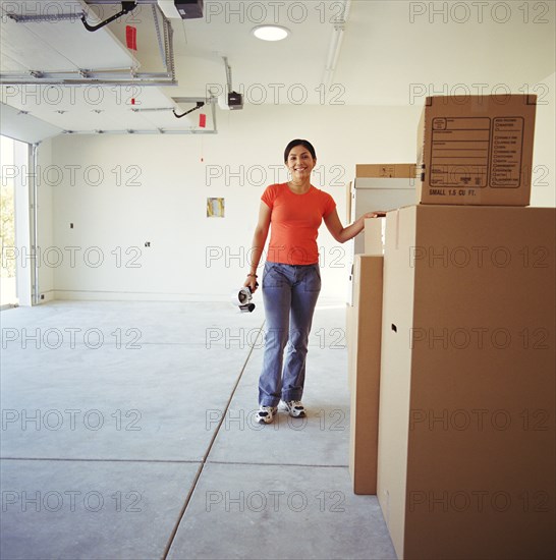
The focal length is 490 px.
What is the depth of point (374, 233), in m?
2.436
